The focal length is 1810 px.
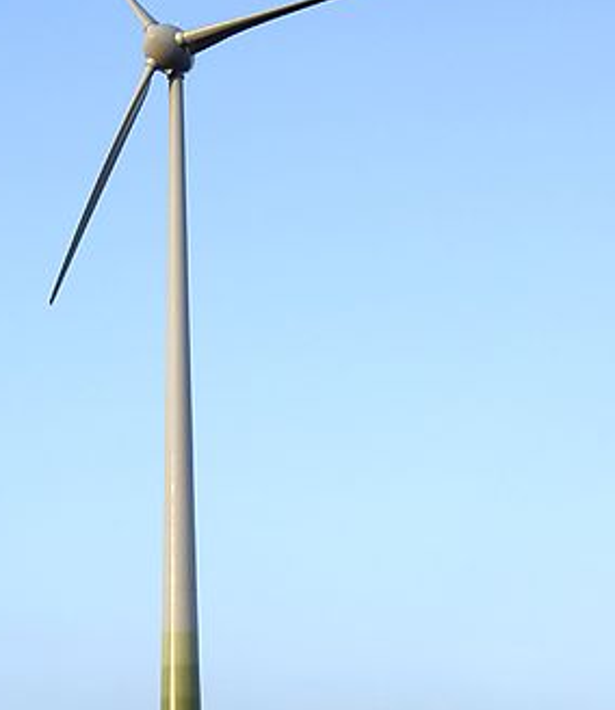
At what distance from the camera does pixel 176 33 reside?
79.0 metres

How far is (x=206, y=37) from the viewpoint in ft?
259

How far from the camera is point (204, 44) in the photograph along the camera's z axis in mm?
79347

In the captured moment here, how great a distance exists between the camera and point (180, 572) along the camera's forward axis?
68881mm

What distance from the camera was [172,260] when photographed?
7189cm

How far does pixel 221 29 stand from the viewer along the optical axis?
258 ft

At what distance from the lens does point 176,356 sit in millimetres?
70653

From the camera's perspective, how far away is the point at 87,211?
7232 cm

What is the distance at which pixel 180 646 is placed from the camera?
68684mm
